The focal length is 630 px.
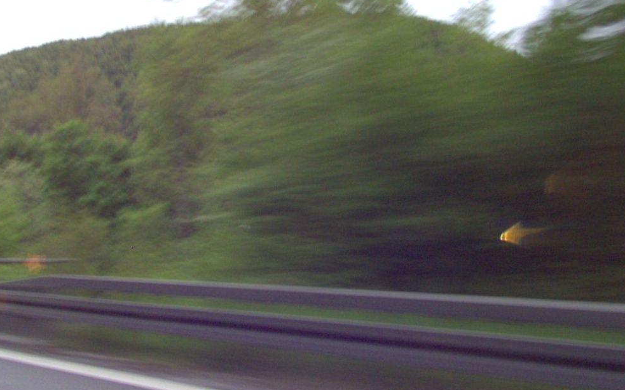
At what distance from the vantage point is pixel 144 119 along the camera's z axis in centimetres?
4824

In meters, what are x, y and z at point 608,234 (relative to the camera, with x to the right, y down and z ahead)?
(4.17, 0.57, 9.89)

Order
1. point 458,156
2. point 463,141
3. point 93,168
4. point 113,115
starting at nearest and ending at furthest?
point 463,141, point 458,156, point 93,168, point 113,115

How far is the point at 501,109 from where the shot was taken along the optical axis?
9.35 meters

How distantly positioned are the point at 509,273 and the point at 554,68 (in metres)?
2.74

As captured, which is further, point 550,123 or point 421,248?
point 421,248

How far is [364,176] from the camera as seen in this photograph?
9111 millimetres

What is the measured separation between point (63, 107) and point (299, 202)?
182 feet

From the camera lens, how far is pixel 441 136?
892 cm

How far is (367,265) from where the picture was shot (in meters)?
9.31

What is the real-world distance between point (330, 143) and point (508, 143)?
226cm

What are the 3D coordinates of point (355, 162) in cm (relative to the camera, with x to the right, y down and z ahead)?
(56, -43, 907)

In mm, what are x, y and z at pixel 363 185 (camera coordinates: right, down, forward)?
(694, -129, 9256)

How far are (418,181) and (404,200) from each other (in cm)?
52

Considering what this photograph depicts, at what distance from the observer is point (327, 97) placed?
9.45 m

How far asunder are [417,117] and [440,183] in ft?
5.86

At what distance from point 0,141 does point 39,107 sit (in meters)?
10.2

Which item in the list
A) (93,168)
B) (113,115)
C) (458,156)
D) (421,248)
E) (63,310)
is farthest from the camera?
(113,115)

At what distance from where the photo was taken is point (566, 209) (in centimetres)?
1049

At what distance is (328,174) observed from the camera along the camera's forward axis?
8.93m

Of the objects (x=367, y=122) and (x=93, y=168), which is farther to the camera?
(x=93, y=168)

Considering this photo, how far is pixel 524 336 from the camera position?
5.89 metres

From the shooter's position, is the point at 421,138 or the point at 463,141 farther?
the point at 421,138
